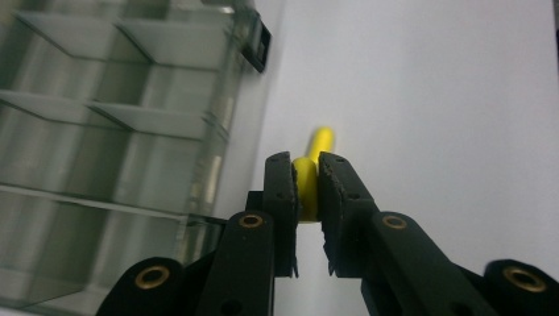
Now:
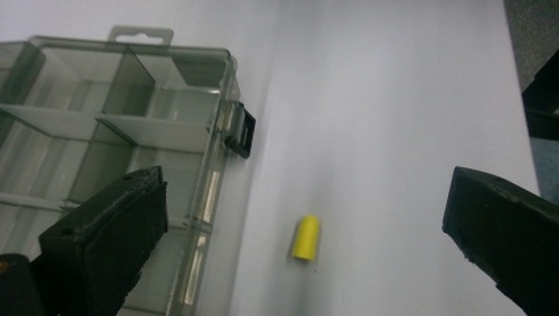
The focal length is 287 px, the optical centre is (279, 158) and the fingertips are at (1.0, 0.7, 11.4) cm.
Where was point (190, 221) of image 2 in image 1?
[209, 118]
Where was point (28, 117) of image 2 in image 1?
[48, 29]
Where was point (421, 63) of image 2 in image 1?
out of view
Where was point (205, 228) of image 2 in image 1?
[222, 132]
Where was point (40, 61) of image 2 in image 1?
out of view
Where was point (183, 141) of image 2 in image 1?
[201, 54]
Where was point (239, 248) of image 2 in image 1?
[255, 158]
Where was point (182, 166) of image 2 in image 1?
[198, 89]
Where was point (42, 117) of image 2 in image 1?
[62, 29]
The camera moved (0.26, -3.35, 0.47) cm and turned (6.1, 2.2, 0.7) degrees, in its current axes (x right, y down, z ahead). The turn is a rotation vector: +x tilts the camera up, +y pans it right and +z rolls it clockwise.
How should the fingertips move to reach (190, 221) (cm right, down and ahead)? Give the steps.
Match in image 1: (209, 118)
Lens distortion: small
Without the rotation = (209, 118) rotated by (-6.1, -2.2, -0.7) degrees = (198, 149)
Parallax in y = 149 - 221 = -72 px
Pixels from centre = 149 - 158 = -9 px
Depth = (focal length × move down - pixels from centre × move ahead) / parallax = (287 × (-3.35) - (-9) × 0.47) / (-72) = (-961.45 - (-4.23)) / (-72) = -957.22 / (-72) = 13.3 cm
Right of the camera = (x - centre x) × depth / focal length = (190 - 279) × 13.3 / 287 = -4.1 cm
Down from the camera = (y - centre y) × depth / focal length = (221 - 158) × 13.3 / 287 = 2.9 cm
Offset = (right, down, depth) - fingertips = (-4.1, 2.9, 13.3) - (1.0, 0.7, 11.4) = (-5.1, 2.2, 1.9) cm
Between the fingers? no
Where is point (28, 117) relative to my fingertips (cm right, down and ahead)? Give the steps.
Match in image 1: (48, 29)
Lens distortion: small
Without the rotation = (48, 29) rotated by (-6.1, -2.2, -0.7) degrees = (38, 64)
Parallax in y = 64 - 117 = -53 px
Pixels from centre = 64 - 158 = -94 px
Depth = (focal length × move down - pixels from centre × move ahead) / parallax = (287 × (-3.35) - (-94) × 0.47) / (-53) = (-961.45 - (-44.18)) / (-53) = -917.27 / (-53) = 17.3 cm
Right of the camera ≈ -15.3 cm
Down from the camera ≈ -2.5 cm
Offset = (right, down, depth) - fingertips = (-15.3, -2.5, 17.3) - (1.0, 0.7, 11.4) = (-16.3, -3.2, 5.9) cm
Between the fingers? no
